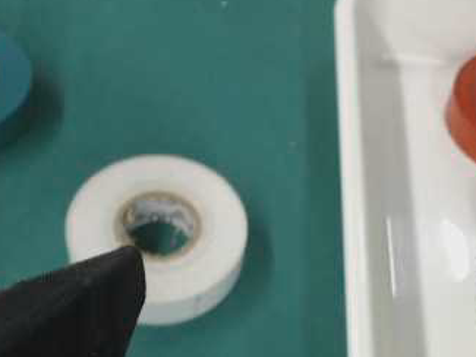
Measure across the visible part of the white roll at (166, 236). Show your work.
Real size ~ 7.8 cm
Endpoints: (98, 173), (227, 293)
Size in the image = sqrt((227 - 98)**2 + (293 - 173)**2) = 176 px
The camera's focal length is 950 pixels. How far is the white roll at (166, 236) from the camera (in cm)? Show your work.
Depth = focal length * real size / size in the image = 950 * 7.8 / 176 = 42.1 cm
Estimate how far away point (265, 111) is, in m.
0.47
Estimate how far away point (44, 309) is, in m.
0.12
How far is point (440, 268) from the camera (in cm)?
42.9
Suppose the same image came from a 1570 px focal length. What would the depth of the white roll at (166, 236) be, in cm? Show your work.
Depth = focal length * real size / size in the image = 1570 * 7.8 / 176 = 69.6 cm
